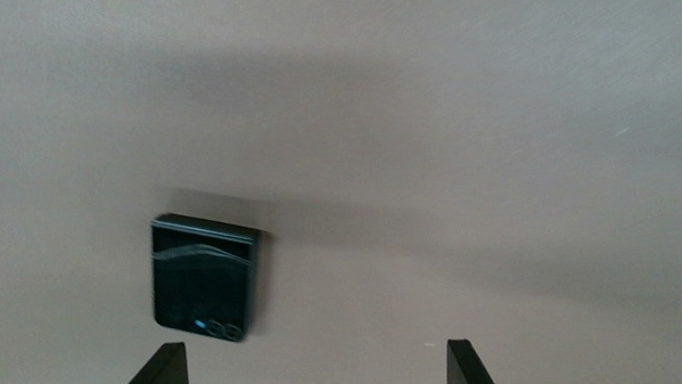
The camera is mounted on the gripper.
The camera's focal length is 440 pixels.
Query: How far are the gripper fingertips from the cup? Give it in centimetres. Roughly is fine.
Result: Not in this picture
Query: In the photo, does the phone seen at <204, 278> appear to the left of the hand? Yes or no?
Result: Yes
